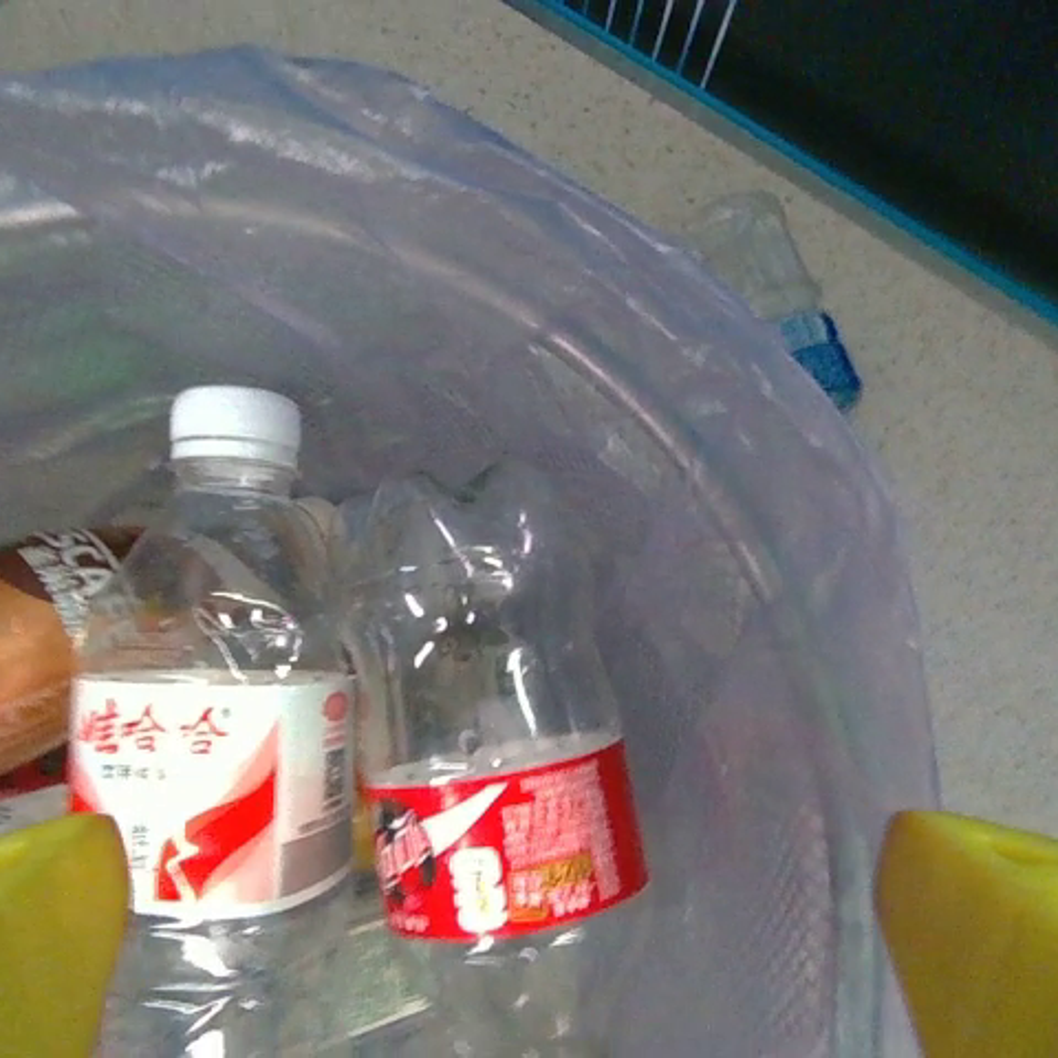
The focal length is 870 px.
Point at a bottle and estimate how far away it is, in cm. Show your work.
Position in the image: (212, 688)
Edge pixels: (71, 721), (349, 721)
Apparent size = 349 - 71 = 278 px
True size ≈ 6.2 cm
Distance from the camera = focal length · true size / apparent size = 870 · 6.2 / 278 = 19.4 cm
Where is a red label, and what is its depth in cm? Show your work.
Position in the image: (516, 854)
Edge pixels: (377, 873), (637, 825)
Apparent size = √((637 - 377)² + (873 - 825)²) = 264 px
True size ≈ 5.8 cm
Distance from the camera = focal length · true size / apparent size = 870 · 5.8 / 264 = 19.1 cm
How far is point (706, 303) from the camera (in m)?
0.14
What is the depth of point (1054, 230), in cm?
47.3
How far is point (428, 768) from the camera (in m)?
0.19
